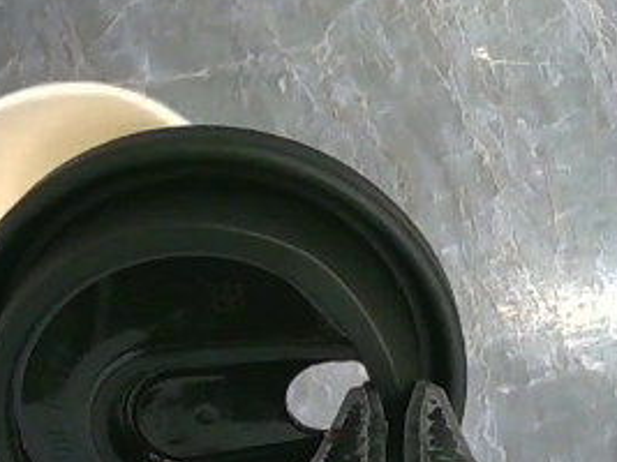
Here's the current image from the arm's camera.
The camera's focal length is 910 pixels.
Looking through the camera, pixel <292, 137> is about 339 mm away.
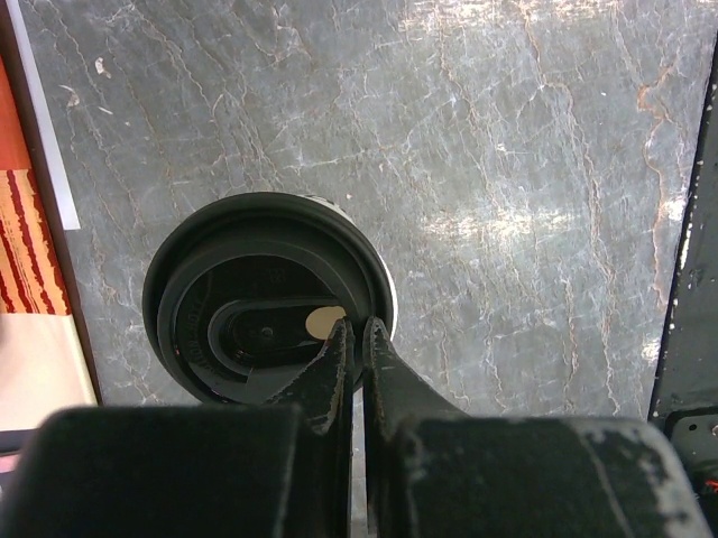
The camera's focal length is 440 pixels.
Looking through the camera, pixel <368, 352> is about 110 mm away.
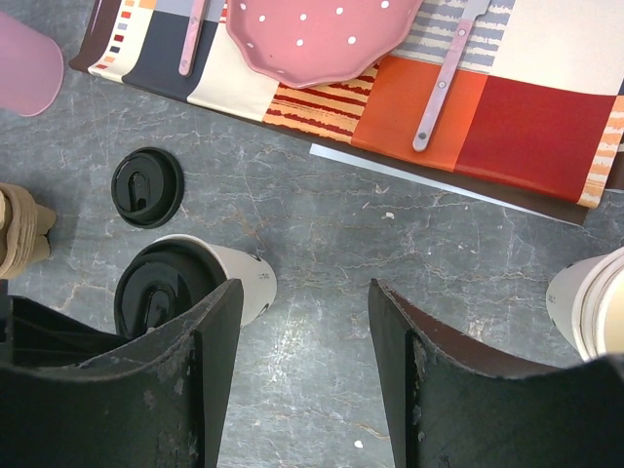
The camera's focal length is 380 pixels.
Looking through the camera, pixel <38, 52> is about 445 mm away.
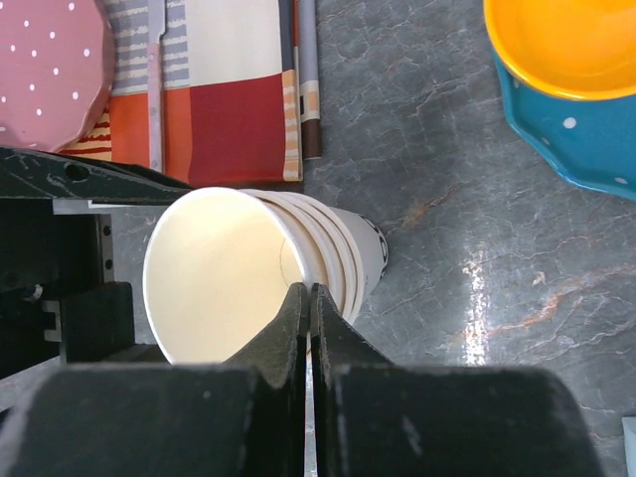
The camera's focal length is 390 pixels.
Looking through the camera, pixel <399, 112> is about 287 mm away.
